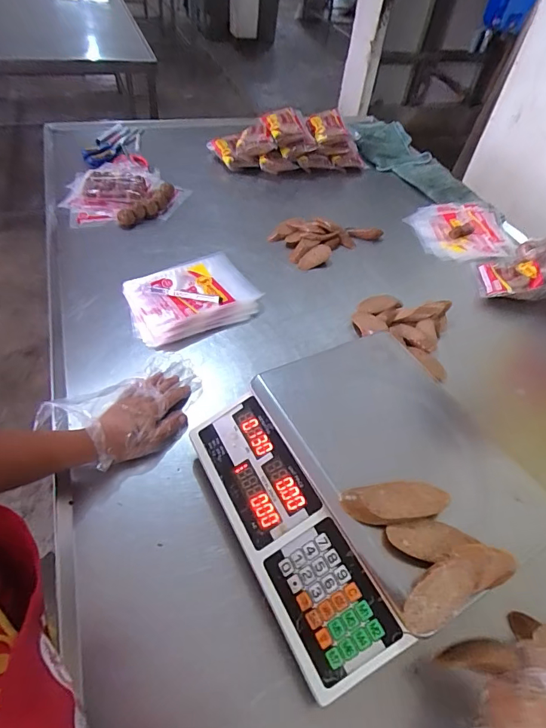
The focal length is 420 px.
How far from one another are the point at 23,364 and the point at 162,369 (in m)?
1.268

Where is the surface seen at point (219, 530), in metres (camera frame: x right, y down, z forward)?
(-0.065, 0.201, 0.504)

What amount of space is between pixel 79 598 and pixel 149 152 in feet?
3.597

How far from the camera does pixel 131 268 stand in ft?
2.599

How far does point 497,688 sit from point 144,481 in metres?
0.419

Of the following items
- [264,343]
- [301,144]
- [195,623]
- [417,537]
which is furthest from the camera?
[301,144]

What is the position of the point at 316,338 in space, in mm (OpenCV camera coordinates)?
(78, -46, 750)

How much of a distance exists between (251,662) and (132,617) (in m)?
0.134

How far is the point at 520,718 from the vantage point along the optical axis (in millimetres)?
317

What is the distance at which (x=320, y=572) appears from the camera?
16.81 inches

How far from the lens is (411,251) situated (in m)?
0.993

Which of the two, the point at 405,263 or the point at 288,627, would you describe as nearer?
the point at 288,627

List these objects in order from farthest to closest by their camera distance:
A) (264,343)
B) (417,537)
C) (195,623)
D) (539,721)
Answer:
(264,343) > (195,623) > (417,537) > (539,721)

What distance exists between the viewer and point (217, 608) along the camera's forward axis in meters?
0.453

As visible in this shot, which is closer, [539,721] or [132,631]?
[539,721]

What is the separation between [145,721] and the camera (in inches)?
15.59

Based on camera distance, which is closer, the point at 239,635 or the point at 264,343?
the point at 239,635

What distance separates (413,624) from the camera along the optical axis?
35.6 centimetres

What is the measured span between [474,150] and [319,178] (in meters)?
1.640

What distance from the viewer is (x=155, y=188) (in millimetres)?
979

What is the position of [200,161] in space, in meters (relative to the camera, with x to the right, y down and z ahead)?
(-0.199, -0.556, 1.143)

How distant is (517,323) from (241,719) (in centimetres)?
83.0

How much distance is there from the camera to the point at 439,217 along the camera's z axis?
3.544 feet
